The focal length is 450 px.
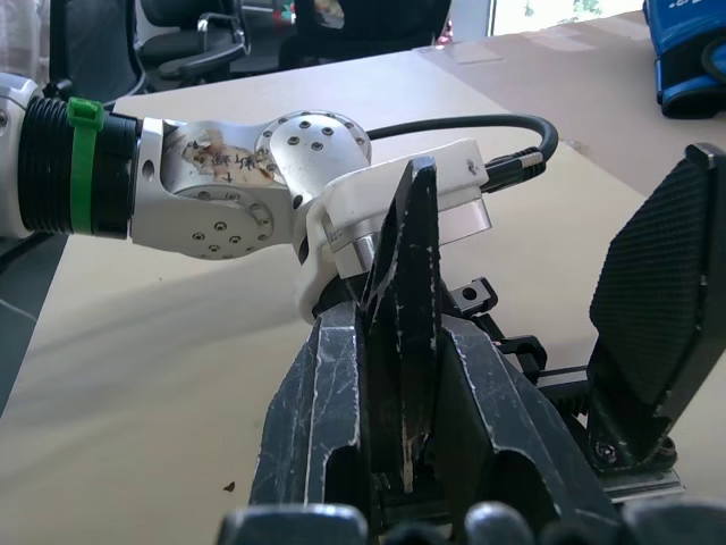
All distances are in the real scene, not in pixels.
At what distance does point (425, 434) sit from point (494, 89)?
473mm

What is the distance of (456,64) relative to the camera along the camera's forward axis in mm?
548

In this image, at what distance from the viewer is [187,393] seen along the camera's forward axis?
21.0 cm

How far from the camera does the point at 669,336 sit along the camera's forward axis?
86 millimetres

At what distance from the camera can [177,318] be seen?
0.249 m

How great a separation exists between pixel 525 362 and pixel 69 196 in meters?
0.182

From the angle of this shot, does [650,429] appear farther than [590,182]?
No

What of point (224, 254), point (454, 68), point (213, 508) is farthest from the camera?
point (454, 68)

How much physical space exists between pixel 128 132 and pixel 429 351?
16.8 centimetres

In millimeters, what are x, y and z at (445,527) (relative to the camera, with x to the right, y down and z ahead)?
(17, 54, 95)

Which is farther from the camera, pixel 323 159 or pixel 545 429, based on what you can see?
pixel 323 159

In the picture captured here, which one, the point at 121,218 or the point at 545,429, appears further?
the point at 121,218

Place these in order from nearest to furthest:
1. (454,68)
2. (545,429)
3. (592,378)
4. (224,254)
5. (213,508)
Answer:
(545,429)
(592,378)
(213,508)
(224,254)
(454,68)

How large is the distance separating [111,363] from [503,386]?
8.77 inches

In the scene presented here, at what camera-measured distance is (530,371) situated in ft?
0.440

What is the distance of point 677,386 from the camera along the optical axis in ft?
0.291

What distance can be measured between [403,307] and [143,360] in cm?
20.0

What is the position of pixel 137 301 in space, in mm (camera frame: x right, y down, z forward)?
(-136, 16, 262)

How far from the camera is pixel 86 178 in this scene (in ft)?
0.577

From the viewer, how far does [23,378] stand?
225 mm

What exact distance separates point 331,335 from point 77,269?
0.284m

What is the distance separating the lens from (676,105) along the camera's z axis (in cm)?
38.7

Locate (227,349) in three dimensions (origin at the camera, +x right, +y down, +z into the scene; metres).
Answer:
(-0.072, 0.039, 0.230)
